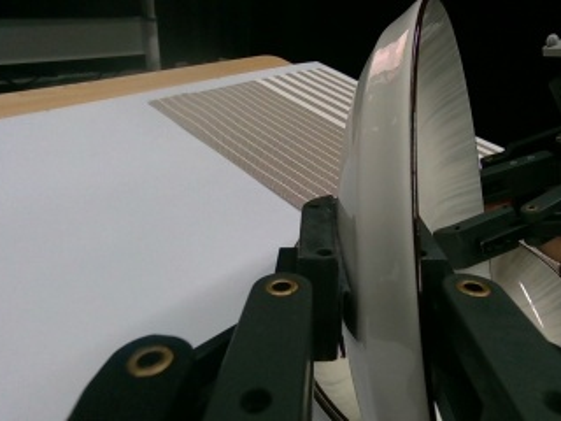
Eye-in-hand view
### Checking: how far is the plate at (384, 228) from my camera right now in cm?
The distance from the camera to the plate at (384, 228) is 7.4 cm.

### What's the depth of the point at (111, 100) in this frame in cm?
The distance between the lens and the point at (111, 100) is 42.2 cm.

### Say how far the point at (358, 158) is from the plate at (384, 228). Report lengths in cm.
The distance separating the point at (358, 158) and the plate at (384, 228) is roughly 1.7 cm.

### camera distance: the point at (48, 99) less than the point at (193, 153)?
No

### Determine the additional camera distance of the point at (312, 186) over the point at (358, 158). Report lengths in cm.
From the camera, the point at (312, 186) is more distant than the point at (358, 158) by 26.1 cm.

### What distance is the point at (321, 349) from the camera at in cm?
The camera sees the point at (321, 349) at a depth of 8.0 cm.

